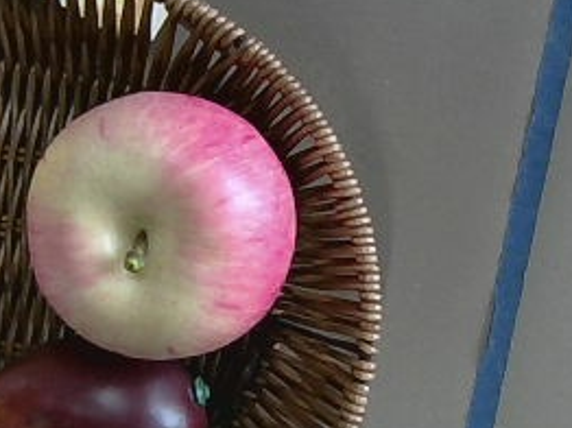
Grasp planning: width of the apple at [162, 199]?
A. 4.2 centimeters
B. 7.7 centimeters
B
